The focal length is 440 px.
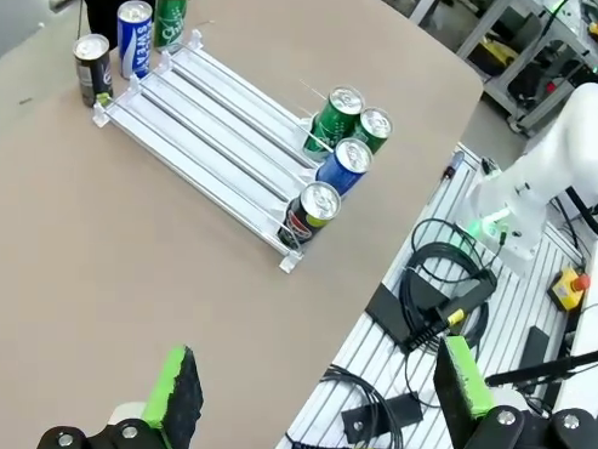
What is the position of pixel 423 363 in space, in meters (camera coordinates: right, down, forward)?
(0.238, 0.263, 0.785)

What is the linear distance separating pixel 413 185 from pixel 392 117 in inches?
5.69

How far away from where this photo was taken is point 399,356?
77.9 centimetres

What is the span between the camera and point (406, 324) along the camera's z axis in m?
0.798

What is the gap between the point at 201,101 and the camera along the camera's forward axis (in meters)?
0.682

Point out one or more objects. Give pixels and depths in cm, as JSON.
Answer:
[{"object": "rack", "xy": [206, 115], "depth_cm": 67.3}]

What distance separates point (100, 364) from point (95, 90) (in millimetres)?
396

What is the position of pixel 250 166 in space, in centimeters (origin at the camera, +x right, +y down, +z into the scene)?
(-7.3, -8.8, 66.1)

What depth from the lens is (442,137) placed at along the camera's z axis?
0.825 m

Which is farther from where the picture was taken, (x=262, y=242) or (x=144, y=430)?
(x=262, y=242)

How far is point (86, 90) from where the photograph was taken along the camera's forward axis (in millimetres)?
590

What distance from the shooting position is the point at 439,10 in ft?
8.469

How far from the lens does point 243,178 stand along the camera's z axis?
25.57 inches

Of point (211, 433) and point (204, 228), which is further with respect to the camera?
point (204, 228)

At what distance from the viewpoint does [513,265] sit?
0.934 metres

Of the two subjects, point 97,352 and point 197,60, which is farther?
point 197,60

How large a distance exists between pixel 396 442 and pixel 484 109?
6.959ft

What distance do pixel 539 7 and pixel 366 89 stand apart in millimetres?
1559
